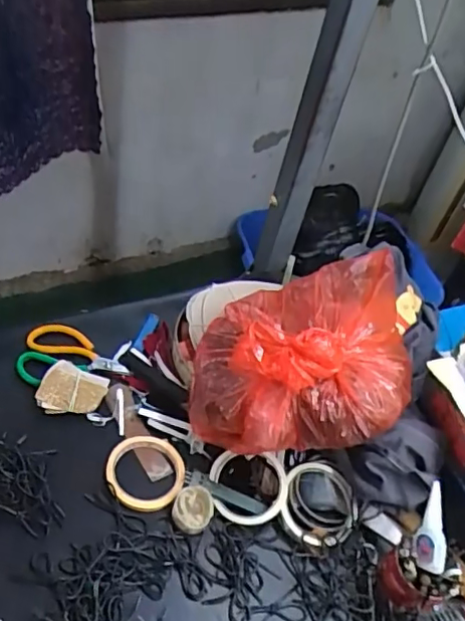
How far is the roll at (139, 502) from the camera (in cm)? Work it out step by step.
Endpoints: (104, 474), (185, 474)
Real size ≈ 9.8 cm
Size in pixels = 185 - 104 = 81 px
Focal length ≈ 570 px
Depth = focal length · real size / size in pixels = 570 · 9.8 / 81 = 69.0 cm
